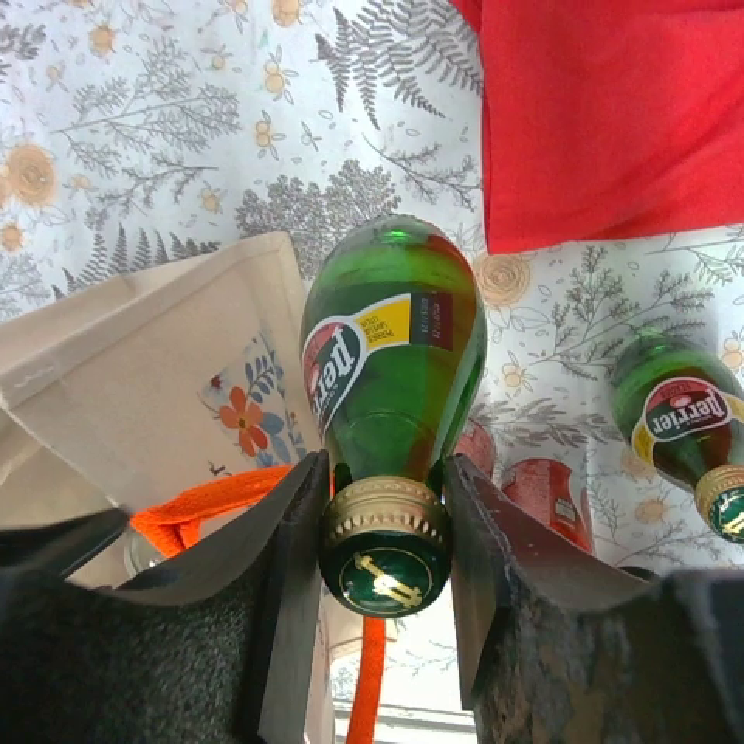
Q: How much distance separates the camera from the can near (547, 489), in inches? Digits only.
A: 15.0
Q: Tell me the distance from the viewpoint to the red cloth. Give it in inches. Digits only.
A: 13.6
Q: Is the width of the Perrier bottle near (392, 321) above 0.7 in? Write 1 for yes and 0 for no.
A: 1
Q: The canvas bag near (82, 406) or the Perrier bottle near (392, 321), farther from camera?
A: canvas bag
